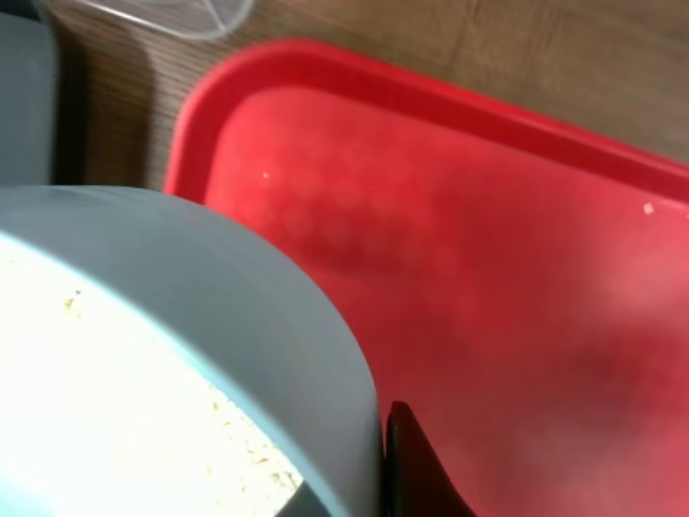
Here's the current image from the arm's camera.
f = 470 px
How far is the spot at pixel [204, 407] from me, looking through this camera?
A: 0.176 m
B: 0.099 m
C: 0.031 m
D: 0.056 m
B

Let me know the depth of the spot at pixel [630, 480].
A: 0.259 m
B: 0.366 m
A

Which of the spot at pixel [484, 270] or the spot at pixel [675, 494] is the shorter distance from the camera?
A: the spot at pixel [484, 270]
B: the spot at pixel [675, 494]
A

The spot at pixel [623, 366] — depth?
A: 0.360 m
B: 0.239 m
B

What depth does the camera see the spot at pixel [551, 412] at?
A: 0.242 m
B: 0.446 m
A

